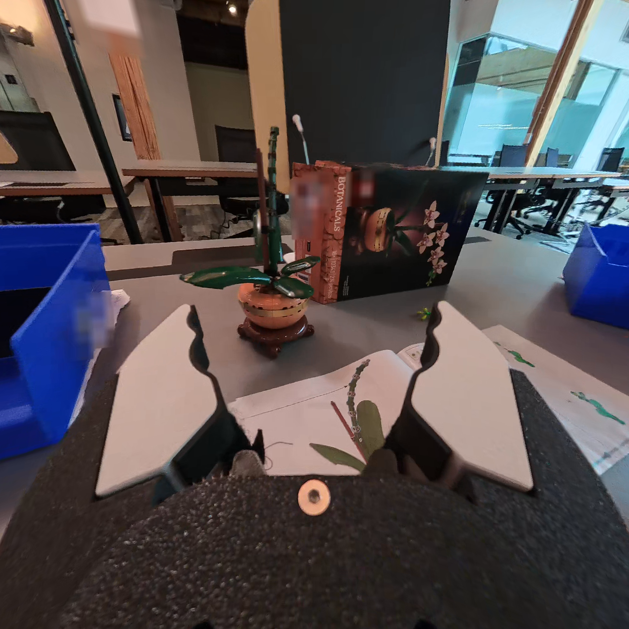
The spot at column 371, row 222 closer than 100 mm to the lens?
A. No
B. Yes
A.
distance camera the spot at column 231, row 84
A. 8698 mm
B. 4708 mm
B.
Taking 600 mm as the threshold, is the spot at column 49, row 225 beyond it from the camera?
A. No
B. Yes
A.
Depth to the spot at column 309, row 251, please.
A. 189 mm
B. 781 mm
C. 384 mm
C.
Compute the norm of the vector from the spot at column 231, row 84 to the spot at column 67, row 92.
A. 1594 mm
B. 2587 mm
B.
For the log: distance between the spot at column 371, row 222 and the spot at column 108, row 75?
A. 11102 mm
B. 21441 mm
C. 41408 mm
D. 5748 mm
D.
